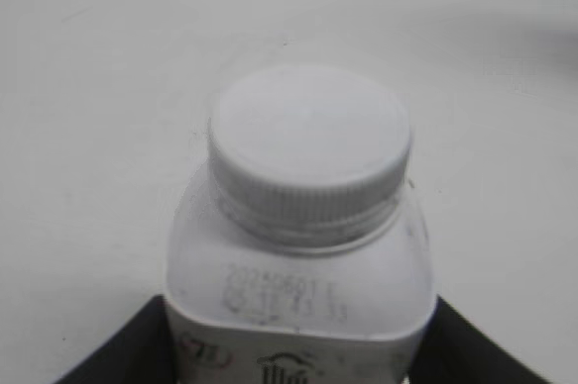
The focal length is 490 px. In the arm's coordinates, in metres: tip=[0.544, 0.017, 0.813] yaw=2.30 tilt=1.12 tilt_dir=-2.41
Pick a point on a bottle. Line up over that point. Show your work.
Bottle: pixel (299, 295)
Where the gripper would land: (294, 331)
Error right in the image ≈ 0.000 m
Error up in the image ≈ -0.012 m (as if seen from straight overhead; perspective puts the point's pixel above the landing spot)
Image right, in the arm's axes = (cos(yaw), sin(yaw)) = (cos(2.30), sin(2.30)) = (-0.666, 0.746)
Image up, in the arm's axes = (-sin(yaw), cos(yaw)) = (-0.746, -0.666)
Move = error right × image right + error up × image up = 0.000 × (-0.666, 0.746) + (-0.012) × (-0.746, -0.666) = (0.009, 0.008) m
Goal = tip + move = (0.544, 0.017) + (0.009, 0.008) = (0.553, 0.025) m
Length of the move = √(0.009² + 0.008²) = 0.012 m
Lined up before the move (within 0.02 m)? 0.012 < 0.02, so yes
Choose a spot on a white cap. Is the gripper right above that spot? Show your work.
White cap: pixel (310, 140)
Where the gripper would land: (294, 331)
Error right in the image ≈ 0.002 m
Error up in the image ≈ 0.006 m
Image right, in the arm's axes = (cos(yaw), sin(yaw)) = (cos(2.30), sin(2.30)) = (-0.666, 0.746)
Image up, in the arm's axes = (-sin(yaw), cos(yaw)) = (-0.746, -0.666)
Move = error right × image right + error up × image up = 0.002 × (-0.666, 0.746) + 0.006 × (-0.746, -0.666) = (-0.006, -0.003) m
Goal = tip + move = (0.544, 0.017) + (-0.006, -0.003) = (0.538, 0.014) m
Length of the move = √((-0.006)² + (-0.003)²) = 0.007 m
Lined up (within 0.02 m)? 0.007 < 0.02, so yes
